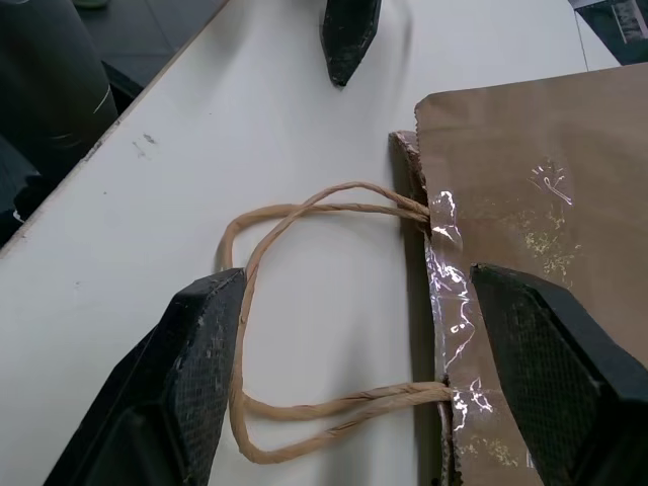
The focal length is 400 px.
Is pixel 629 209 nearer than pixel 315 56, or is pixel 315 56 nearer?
pixel 629 209

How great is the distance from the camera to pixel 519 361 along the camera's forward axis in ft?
0.26

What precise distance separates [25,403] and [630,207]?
0.675ft

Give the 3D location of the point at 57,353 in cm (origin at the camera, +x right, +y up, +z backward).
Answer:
(-6.3, -2.7, -9.5)

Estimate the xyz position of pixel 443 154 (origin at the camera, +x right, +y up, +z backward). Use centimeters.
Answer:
(5.5, 3.9, -17.7)

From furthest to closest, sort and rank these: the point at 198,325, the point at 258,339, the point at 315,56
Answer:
the point at 315,56 → the point at 258,339 → the point at 198,325

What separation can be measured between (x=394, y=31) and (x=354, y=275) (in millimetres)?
170

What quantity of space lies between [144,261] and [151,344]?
53 mm

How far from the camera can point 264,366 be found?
11.9 centimetres

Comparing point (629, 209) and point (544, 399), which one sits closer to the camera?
point (544, 399)

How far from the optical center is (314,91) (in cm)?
18.1

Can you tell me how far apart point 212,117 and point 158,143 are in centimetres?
2.3

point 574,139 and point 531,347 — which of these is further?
point 574,139

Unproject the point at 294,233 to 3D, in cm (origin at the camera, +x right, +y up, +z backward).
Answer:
(-0.9, 0.4, -14.4)

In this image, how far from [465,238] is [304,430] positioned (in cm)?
9.6

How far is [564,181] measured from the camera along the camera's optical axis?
0.535 ft

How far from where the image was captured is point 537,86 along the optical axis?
0.18 meters

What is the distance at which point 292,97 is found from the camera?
17.1 cm

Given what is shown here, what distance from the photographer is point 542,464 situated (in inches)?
2.81

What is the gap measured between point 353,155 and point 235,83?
0.06 meters

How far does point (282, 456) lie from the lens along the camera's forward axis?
111mm

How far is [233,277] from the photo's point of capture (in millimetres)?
90

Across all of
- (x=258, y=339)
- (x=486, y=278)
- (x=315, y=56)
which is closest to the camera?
(x=486, y=278)
